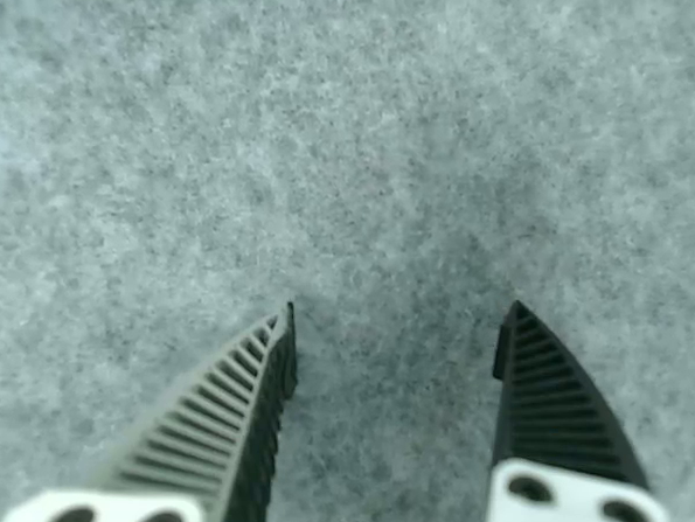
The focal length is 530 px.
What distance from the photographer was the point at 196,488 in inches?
3.05

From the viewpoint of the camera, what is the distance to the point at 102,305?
0.107 metres

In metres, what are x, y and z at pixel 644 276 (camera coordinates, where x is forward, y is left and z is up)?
(0.134, -0.075, -0.004)

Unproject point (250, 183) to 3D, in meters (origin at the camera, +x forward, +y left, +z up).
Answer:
(0.111, 0.020, 0.016)

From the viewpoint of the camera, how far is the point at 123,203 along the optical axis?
106 millimetres

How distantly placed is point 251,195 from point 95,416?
5.6 centimetres

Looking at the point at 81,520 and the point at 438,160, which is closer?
the point at 81,520

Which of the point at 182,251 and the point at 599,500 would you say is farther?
the point at 182,251

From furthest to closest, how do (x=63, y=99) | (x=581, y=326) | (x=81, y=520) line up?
(x=581, y=326) → (x=63, y=99) → (x=81, y=520)

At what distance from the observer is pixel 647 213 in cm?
13.2

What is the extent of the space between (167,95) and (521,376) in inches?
3.49

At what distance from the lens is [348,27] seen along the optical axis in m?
0.111

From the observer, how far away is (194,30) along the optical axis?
10.6cm

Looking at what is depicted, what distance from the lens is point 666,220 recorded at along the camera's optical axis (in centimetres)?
13.4

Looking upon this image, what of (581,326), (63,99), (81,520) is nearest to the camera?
(81,520)

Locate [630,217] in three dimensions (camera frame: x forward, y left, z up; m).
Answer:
(0.131, -0.070, 0.011)

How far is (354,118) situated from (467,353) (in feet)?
0.198

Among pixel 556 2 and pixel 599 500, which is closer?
pixel 599 500

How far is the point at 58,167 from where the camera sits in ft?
0.339

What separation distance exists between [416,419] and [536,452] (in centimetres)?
4.4

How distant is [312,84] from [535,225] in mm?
61

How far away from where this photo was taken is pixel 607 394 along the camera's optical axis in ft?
0.442

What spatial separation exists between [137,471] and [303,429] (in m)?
0.046
